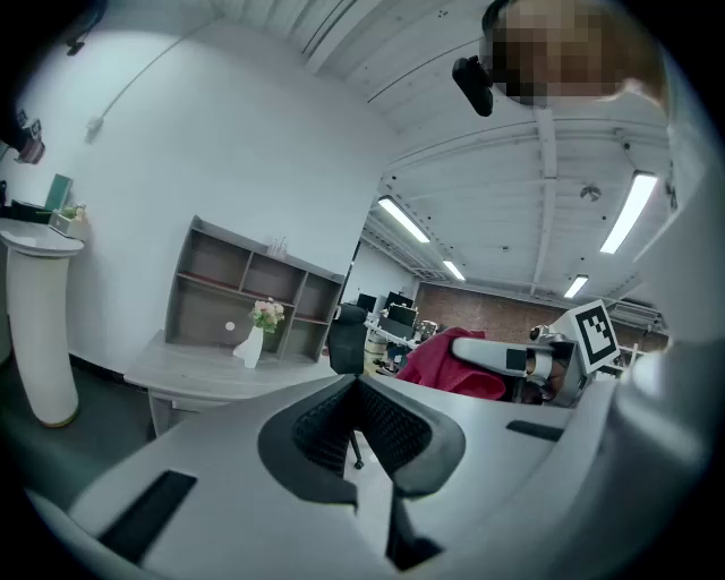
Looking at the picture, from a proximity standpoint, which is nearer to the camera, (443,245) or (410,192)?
(410,192)

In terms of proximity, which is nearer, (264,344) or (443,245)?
(264,344)

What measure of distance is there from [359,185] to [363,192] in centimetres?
5.9

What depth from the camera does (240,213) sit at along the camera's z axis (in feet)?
2.459

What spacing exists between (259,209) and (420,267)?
4.916 m

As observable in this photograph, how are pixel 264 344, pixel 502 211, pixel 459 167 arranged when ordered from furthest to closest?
1. pixel 502 211
2. pixel 459 167
3. pixel 264 344

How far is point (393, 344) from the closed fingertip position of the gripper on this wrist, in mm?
3803

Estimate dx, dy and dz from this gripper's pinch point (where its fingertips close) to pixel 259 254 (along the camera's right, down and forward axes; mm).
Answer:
(-518, -236, 663)

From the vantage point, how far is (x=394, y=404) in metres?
0.072

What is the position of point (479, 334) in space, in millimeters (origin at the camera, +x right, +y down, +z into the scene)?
(135, 50, 170)

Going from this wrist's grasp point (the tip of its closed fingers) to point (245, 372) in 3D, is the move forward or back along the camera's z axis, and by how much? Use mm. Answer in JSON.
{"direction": "forward", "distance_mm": 559}

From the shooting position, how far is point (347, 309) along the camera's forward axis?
1499mm

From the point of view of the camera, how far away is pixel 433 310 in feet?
19.047

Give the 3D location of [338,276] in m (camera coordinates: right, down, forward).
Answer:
(-0.163, -0.095, 1.160)

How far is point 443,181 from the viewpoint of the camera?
190.6 cm

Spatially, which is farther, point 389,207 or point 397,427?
point 389,207

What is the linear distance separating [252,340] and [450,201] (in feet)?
9.478

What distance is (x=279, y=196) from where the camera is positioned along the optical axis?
862 mm

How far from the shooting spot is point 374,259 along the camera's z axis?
197.63 inches

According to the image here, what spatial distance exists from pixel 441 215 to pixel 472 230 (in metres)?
0.688

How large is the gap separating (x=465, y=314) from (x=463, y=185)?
14.867 ft

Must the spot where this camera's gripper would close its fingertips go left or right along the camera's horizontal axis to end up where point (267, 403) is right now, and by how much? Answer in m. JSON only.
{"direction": "left", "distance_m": 0.052}

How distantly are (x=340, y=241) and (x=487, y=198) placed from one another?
221.0cm

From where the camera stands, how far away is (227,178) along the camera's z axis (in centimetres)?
65.8

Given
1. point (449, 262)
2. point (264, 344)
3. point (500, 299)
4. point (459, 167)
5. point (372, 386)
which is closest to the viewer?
point (372, 386)

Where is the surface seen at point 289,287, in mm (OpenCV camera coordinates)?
(-447, -22, 1008)

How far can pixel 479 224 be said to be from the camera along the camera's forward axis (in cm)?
248.7
